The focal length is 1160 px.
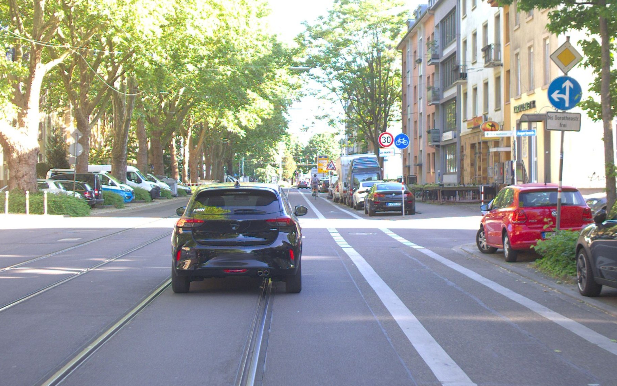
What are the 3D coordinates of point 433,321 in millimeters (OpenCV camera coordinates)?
(1380, 1407, 12839)

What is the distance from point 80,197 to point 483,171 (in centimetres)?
2667

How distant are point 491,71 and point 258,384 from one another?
187 ft

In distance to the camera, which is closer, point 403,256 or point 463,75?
point 403,256

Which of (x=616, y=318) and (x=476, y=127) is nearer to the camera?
(x=616, y=318)

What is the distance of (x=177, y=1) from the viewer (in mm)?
46258

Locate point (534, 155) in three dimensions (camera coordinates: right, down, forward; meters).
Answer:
(9.48, -1.57, 48.84)

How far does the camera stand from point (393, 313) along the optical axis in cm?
1344

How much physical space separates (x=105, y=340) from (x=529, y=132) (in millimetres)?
40656

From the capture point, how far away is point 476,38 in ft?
227

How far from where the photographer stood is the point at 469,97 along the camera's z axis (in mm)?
71699

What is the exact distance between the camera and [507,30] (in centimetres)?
5984

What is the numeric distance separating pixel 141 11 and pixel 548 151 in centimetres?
1688

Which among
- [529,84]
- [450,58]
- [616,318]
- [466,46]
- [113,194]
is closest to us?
[616,318]

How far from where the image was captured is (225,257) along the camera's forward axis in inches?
561

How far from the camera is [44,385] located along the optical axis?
344 inches

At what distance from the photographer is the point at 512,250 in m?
22.1

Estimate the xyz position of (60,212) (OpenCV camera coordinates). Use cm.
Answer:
(-996, 78, 4676)

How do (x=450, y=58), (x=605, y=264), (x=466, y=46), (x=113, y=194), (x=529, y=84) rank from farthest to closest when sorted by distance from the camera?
(x=450, y=58) → (x=466, y=46) → (x=113, y=194) → (x=529, y=84) → (x=605, y=264)

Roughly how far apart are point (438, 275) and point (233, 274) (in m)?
5.90

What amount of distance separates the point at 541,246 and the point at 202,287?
27.6 ft

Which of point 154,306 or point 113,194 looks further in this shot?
point 113,194

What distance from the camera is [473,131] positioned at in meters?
70.9
